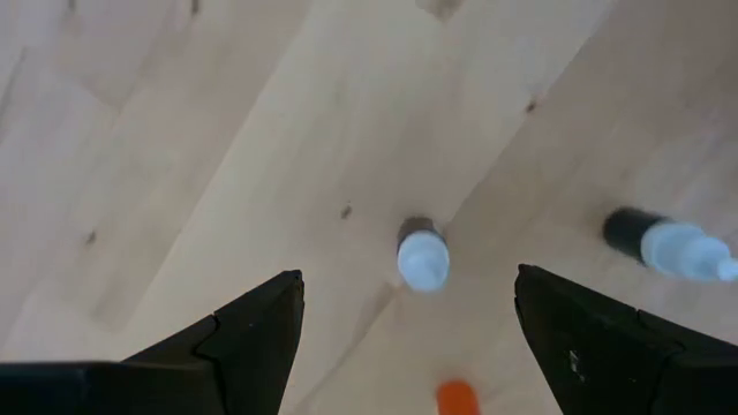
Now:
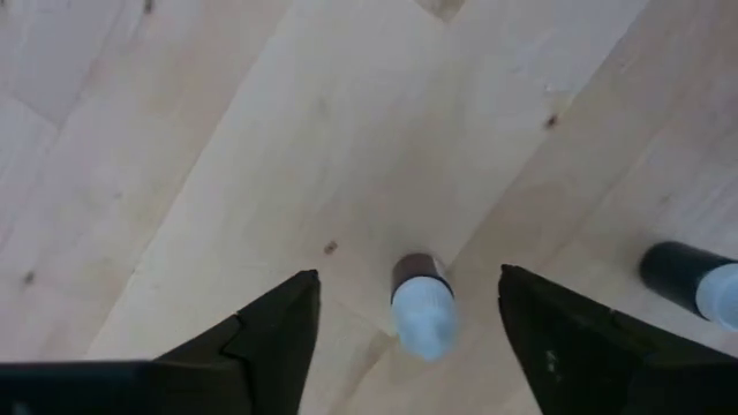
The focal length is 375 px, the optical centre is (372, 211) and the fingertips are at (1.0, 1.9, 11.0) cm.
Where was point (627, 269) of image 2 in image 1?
[593, 232]
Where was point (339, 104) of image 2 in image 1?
[353, 91]
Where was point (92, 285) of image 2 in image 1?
[144, 245]
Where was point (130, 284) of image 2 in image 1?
[177, 243]
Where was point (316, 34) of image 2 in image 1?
[335, 31]
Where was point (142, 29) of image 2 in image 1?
[189, 29]
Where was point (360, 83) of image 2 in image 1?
[371, 74]
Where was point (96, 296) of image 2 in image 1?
[148, 254]
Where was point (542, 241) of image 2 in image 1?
[522, 209]
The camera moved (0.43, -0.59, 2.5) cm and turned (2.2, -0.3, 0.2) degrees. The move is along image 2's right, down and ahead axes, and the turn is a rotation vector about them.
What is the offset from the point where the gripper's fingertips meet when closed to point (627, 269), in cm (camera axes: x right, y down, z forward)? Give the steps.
Match in image 1: (593, 232)
Lens distortion: small
With the camera's turn undone = (593, 232) rotated by (-2.2, 0.3, -0.2) degrees = (596, 246)
Disparity in x = 596 - 627 = -31 px
Pixels from centre = 596 - 372 = 224 px
Depth = (focal length * move right - pixels from centre * move ahead) / disparity = (375 * 0.43 - 224 * 2.5) / (-31) = (161.25 - 560) / (-31) = -398.75 / (-31) = 12.9 cm
Right of the camera = (x - centre x) * depth / focal length = (627 - 372) * 12.9 / 375 = 8.8 cm
Down from the camera = (y - centre y) * depth / focal length = (269 - 211) * 12.9 / 375 = 2.0 cm
Offset = (right, down, depth) - fingertips = (8.8, 2.0, 12.9) - (1.0, 1.9, 11.0) = (7.8, 0.1, 1.9) cm
Would closing now pinch that exact spot? no
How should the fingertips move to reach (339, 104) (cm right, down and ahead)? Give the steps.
Match in image 1: (353, 91)
Lens distortion: small
With the camera's turn undone = (353, 91) rotated by (-2.2, 0.3, -0.2) degrees = (355, 107)
Disparity in x = 355 - 339 = 16 px
Pixels from centre = 355 - 372 = -17 px
Depth = (focal length * move right - pixels from centre * move ahead) / disparity = (375 * 0.43 - (-17) * 2.5) / 16 = (161.25 - (-42.5)) / 16 = 203.75 / 16 = 12.7 cm
Right of the camera = (x - centre x) * depth / focal length = (339 - 372) * 12.7 / 375 = -1.1 cm
Down from the camera = (y - centre y) * depth / focal length = (104 - 211) * 12.7 / 375 = -3.6 cm
Offset = (right, down, depth) - fingertips = (-1.1, -3.6, 12.7) - (1.0, 1.9, 11.0) = (-2.1, -5.5, 1.7) cm
Would closing now pinch that exact spot? no
